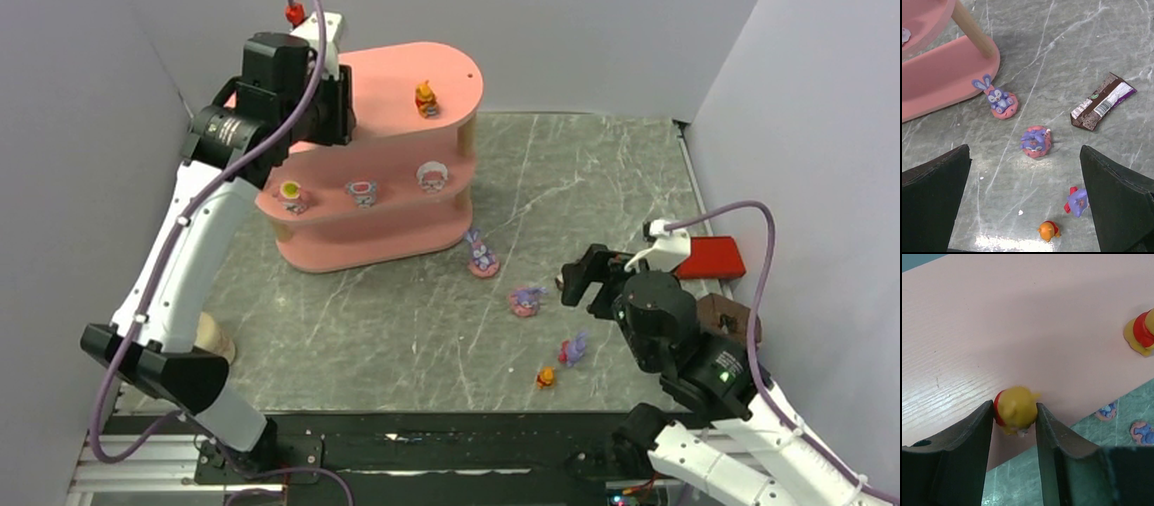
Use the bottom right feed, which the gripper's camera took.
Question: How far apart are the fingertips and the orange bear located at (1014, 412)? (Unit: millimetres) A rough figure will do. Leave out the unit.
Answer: 22

